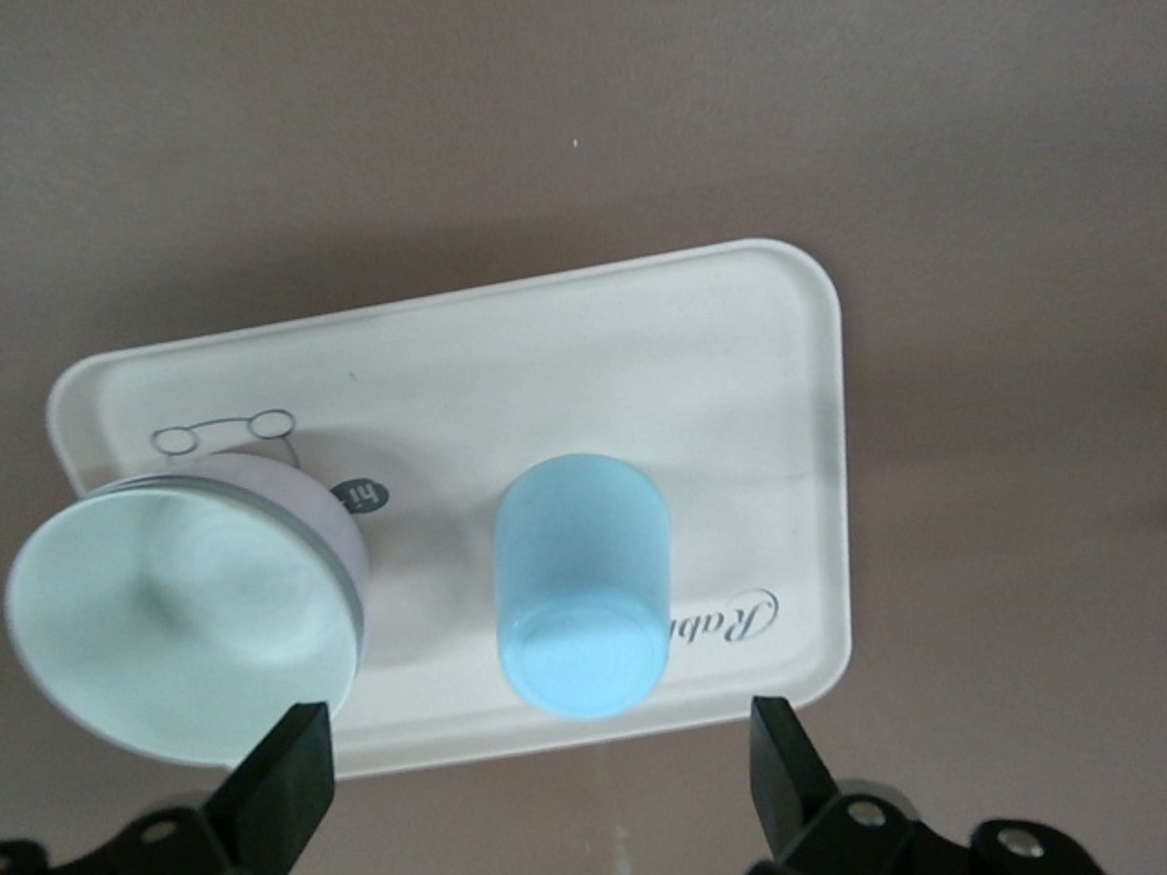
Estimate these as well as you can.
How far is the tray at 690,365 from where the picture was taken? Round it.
Its depth is about 28 cm.
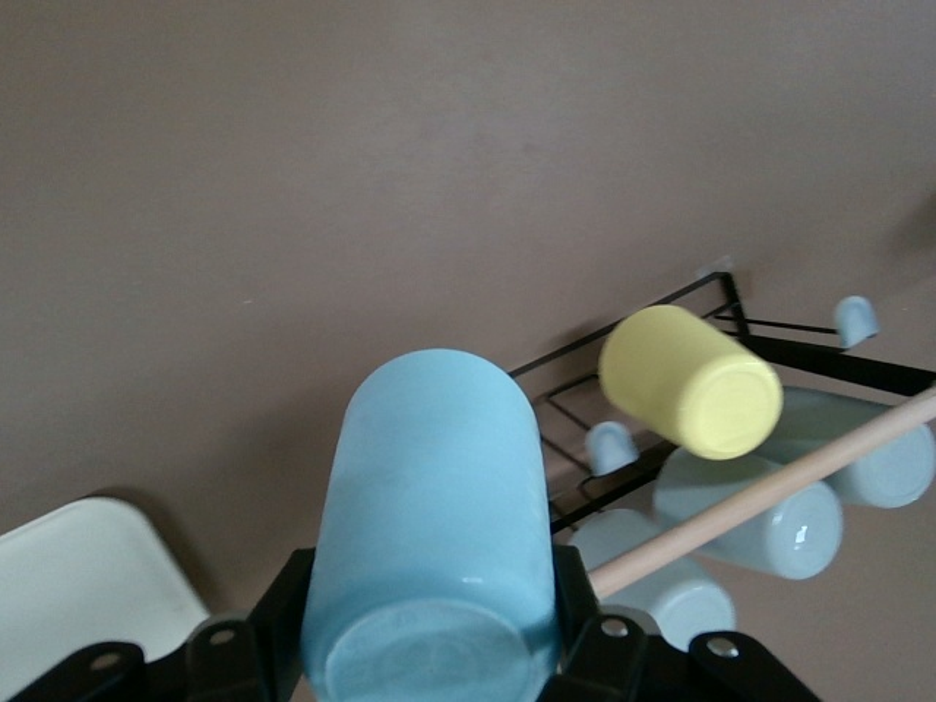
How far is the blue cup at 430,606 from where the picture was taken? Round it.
Its depth is about 11 cm.
